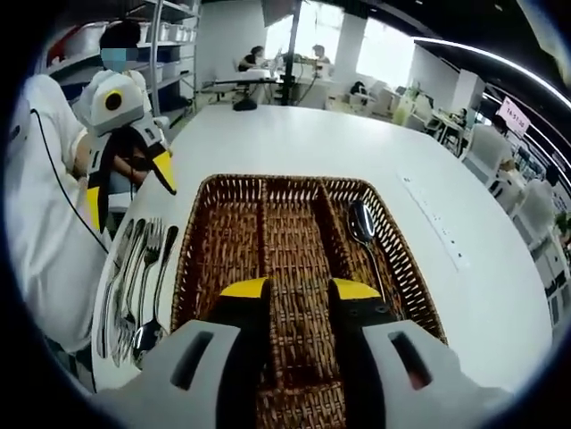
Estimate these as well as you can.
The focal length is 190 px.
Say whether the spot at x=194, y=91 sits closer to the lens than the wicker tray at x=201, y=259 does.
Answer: no
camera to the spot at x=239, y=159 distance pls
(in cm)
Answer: 36.9 centimeters
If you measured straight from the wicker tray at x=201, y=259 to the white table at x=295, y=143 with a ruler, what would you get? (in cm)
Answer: 35.3 centimeters
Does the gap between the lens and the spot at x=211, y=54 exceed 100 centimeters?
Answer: yes
